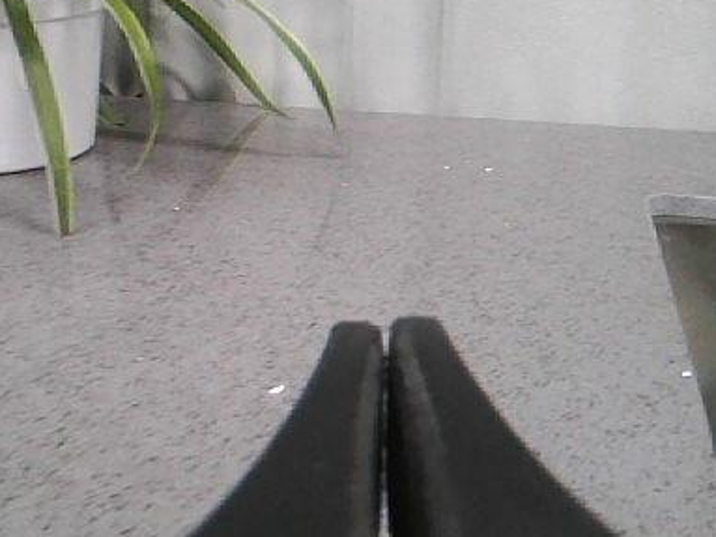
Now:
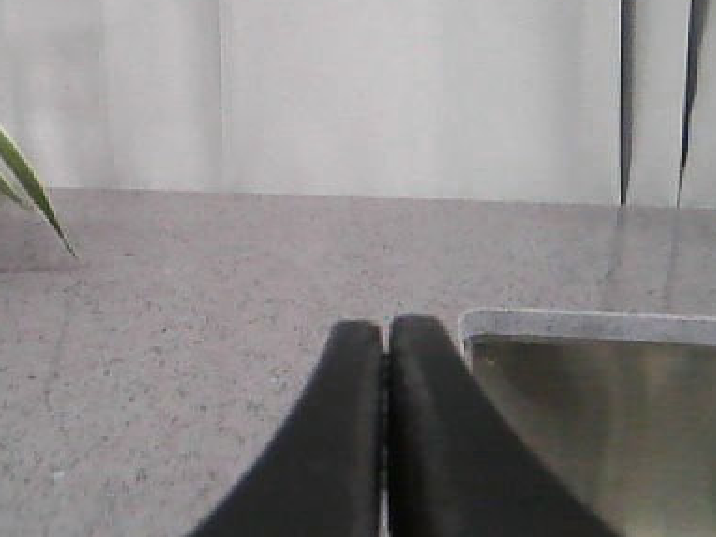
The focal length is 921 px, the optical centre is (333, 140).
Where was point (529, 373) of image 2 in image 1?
[702, 237]
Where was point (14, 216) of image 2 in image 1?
[280, 122]
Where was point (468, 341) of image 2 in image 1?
[649, 220]
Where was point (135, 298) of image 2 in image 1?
[392, 175]
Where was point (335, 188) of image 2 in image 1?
[533, 116]
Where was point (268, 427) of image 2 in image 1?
[509, 245]
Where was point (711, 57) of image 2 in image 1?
out of view
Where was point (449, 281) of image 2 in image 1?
[635, 177]
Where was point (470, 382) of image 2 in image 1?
on the gripper
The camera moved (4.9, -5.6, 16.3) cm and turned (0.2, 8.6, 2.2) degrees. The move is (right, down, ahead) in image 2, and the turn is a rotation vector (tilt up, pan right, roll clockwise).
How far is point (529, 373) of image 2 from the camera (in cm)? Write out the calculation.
Match in image 1: (702, 237)
Lens distortion: small
Without the rotation = (702, 237) rotated by (-0.2, -8.6, -2.2) degrees = (553, 225)
Disparity in y = 225 - 373 = -148 px
Pixels from centre = 225 - 140 = 85 px
Depth = (focal length × move down - pixels from centre × move ahead) / disparity = (921 × (-5.6) - 85 × 16.3) / (-148) = (-5157.6 - 1385.5) / (-148) = -6543.1 / (-148) = 44.2 cm
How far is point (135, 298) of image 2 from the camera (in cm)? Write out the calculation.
Match in image 1: (392, 175)
Lens distortion: small
Without the rotation = (392, 175) rotated by (-0.2, -8.6, -2.2) degrees = (255, 179)
Disparity in x = 255 - 135 = 120 px
Pixels from centre = 255 - 333 = -78 px
Depth = (focal length × move right - pixels from centre × move ahead) / disparity = (921 × 4.9 - (-78) × 16.3) / 120 = (4512.9 - (-1271.4)) / 120 = 5784.3 / 120 = 48.2 cm
